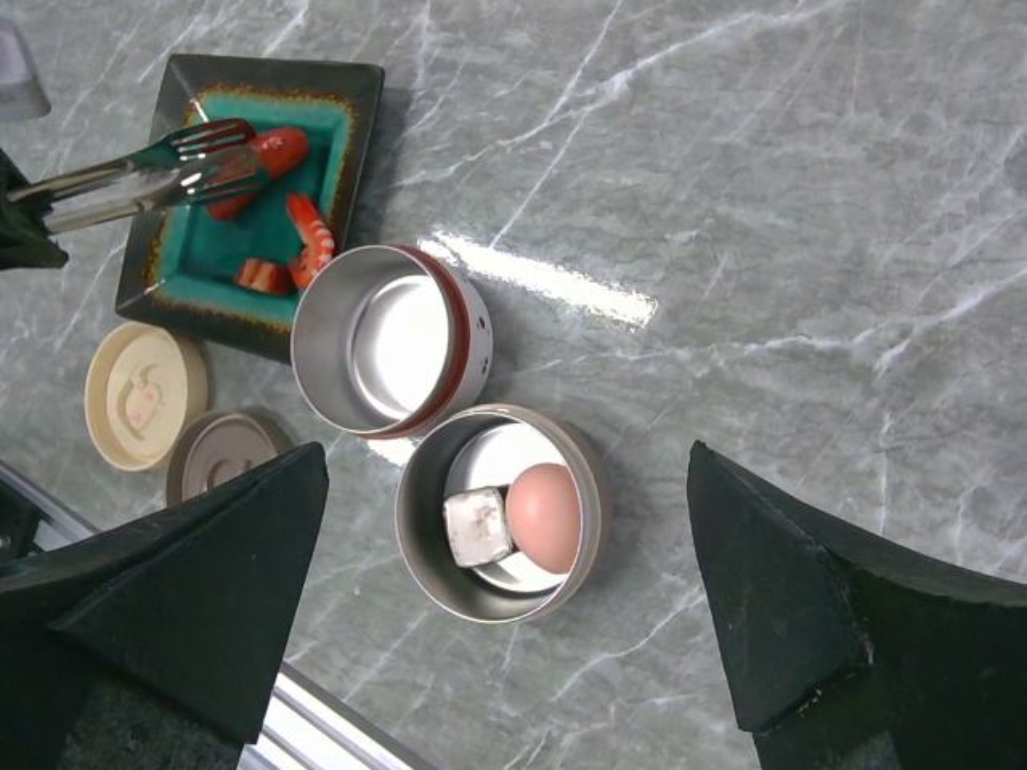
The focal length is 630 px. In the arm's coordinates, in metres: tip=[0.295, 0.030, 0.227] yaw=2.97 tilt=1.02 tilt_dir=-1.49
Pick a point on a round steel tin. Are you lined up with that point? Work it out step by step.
Round steel tin: pixel (413, 483)
Where the gripper would land, going straight down: (670, 447)
Error right in the image ≈ -0.136 m
Error up in the image ≈ -0.020 m
Image right, in the arm's axes = (cos(yaw), sin(yaw)) = (cos(2.97), sin(2.97)) = (-0.985, 0.171)
Image up, in the arm's axes = (-sin(yaw), cos(yaw)) = (-0.171, -0.985)
Move = error right * image right + error up * image up = -0.136 * (-0.985, 0.171) + (-0.020) * (-0.171, -0.985) = (0.137, -0.004) m
Goal = tip + move = (0.295, 0.030) + (0.137, -0.004) = (0.432, 0.026) m
Length of the move = sqrt(0.137^2 + (-0.004)^2) = 0.137 m
Lined up (within 0.02 m)? 0.137 >= 0.02, so no
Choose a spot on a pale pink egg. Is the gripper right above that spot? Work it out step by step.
Pale pink egg: pixel (544, 517)
Where the gripper would land, going straight down: (670, 447)
Error right in the image ≈ -0.057 m
Error up in the image ≈ -0.036 m
Image right, in the arm's axes = (cos(yaw), sin(yaw)) = (cos(2.97), sin(2.97)) = (-0.985, 0.171)
Image up, in the arm's axes = (-sin(yaw), cos(yaw)) = (-0.171, -0.985)
Move = error right * image right + error up * image up = -0.057 * (-0.985, 0.171) + (-0.036) * (-0.171, -0.985) = (0.062, 0.026) m
Goal = tip + move = (0.295, 0.030) + (0.062, 0.026) = (0.357, 0.056) m
Length of the move = sqrt(0.062^2 + 0.026^2) = 0.067 m
Lined up (within 0.02 m)? 0.067 >= 0.02, so no
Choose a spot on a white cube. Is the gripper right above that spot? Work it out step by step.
White cube: pixel (477, 526)
Where the gripper would land, going straight down: (670, 447)
Error right in the image ≈ -0.102 m
Error up in the image ≈ -0.044 m
Image right, in the arm's axes = (cos(yaw), sin(yaw)) = (cos(2.97), sin(2.97)) = (-0.985, 0.171)
Image up, in the arm's axes = (-sin(yaw), cos(yaw)) = (-0.171, -0.985)
Move = error right * image right + error up * image up = -0.102 * (-0.985, 0.171) + (-0.044) * (-0.171, -0.985) = (0.108, 0.026) m
Goal = tip + move = (0.295, 0.030) + (0.108, 0.026) = (0.403, 0.056) m
Length of the move = sqrt(0.108^2 + 0.026^2) = 0.111 m
Lined up (within 0.02 m)? 0.111 >= 0.02, so no
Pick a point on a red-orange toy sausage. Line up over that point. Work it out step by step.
Red-orange toy sausage: pixel (265, 153)
Where the gripper would land, going straight down: (670, 447)
Error right in the image ≈ -0.253 m
Error up in the image ≈ 0.195 m
Image right, in the arm's axes = (cos(yaw), sin(yaw)) = (cos(2.97), sin(2.97)) = (-0.985, 0.171)
Image up, in the arm's axes = (-sin(yaw), cos(yaw)) = (-0.171, -0.985)
Move = error right * image right + error up * image up = -0.253 * (-0.985, 0.171) + 0.195 * (-0.171, -0.985) = (0.216, -0.235) m
Goal = tip + move = (0.295, 0.030) + (0.216, -0.235) = (0.511, -0.205) m
Length of the move = sqrt(0.216^2 + (-0.235)^2) = 0.319 m
Lined up to begin with (within 0.02 m)? 0.319 >= 0.02, so no
